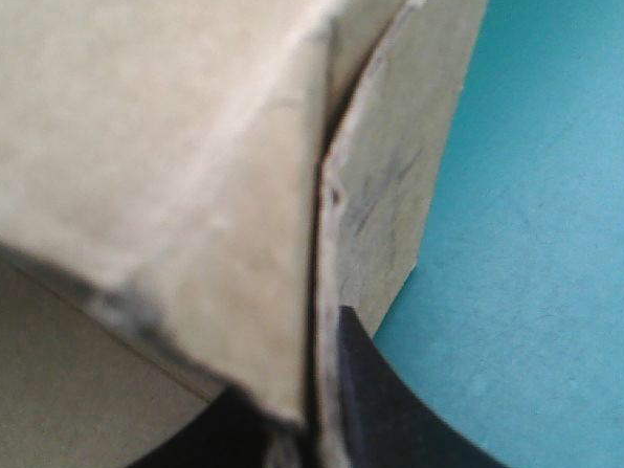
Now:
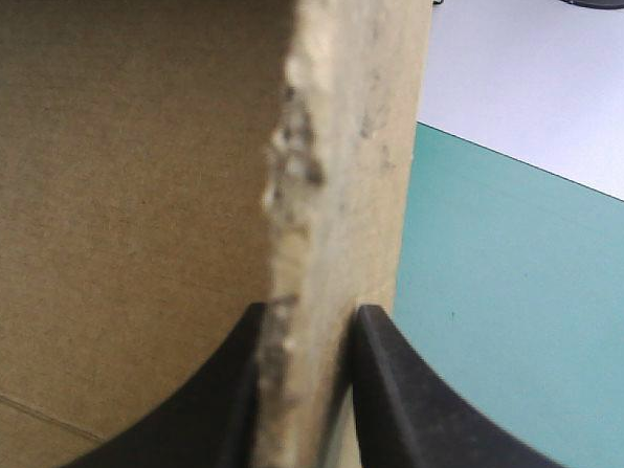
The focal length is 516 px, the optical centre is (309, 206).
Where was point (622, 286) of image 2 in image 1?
out of view
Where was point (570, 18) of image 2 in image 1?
out of view
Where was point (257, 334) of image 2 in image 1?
on the gripper
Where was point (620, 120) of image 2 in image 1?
out of view
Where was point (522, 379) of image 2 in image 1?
out of view
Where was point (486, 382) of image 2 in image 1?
out of view
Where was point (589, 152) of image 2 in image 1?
out of view
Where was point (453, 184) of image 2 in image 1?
out of view
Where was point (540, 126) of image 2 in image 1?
out of view
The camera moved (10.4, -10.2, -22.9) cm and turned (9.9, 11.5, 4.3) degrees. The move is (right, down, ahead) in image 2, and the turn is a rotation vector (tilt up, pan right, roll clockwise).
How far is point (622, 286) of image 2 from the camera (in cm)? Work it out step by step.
Match in image 1: out of view, so can't triangulate
Depth ≈ 51.4 cm
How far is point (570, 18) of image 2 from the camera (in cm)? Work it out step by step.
Match in image 1: out of view, so can't triangulate
Depth ≈ 201.5 cm
